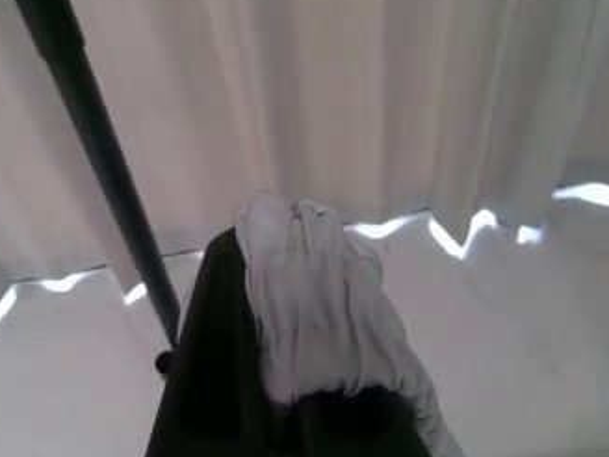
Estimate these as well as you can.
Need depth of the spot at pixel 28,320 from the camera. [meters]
approx. 1.439 meters
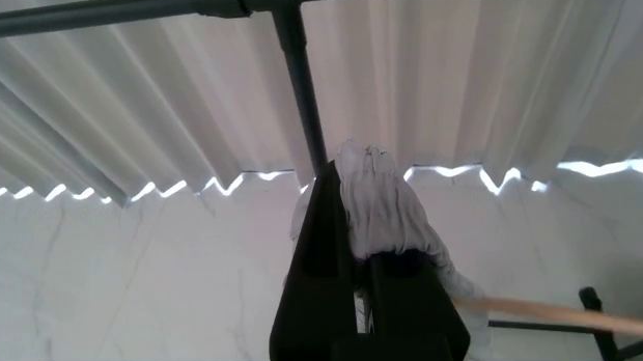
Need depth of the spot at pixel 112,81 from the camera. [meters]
approx. 1.176 meters
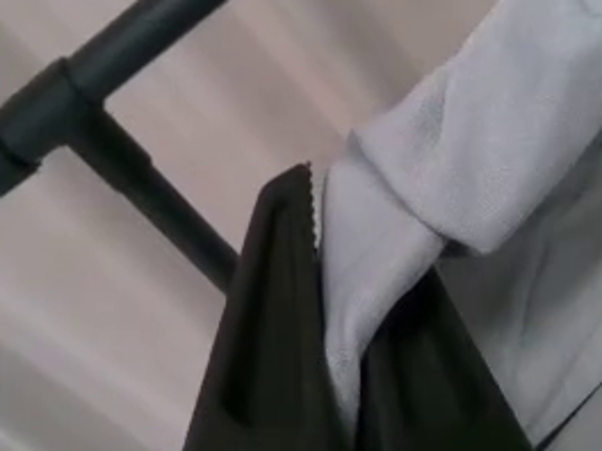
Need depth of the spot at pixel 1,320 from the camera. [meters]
approx. 1.207 meters
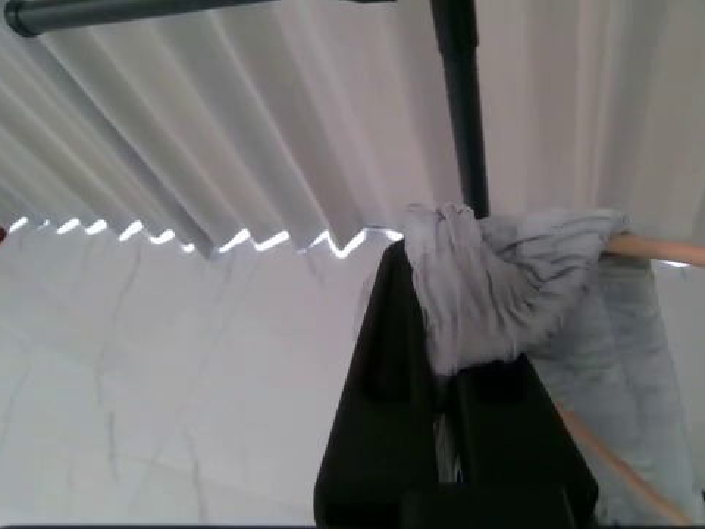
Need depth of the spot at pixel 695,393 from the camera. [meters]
approx. 1.050 meters
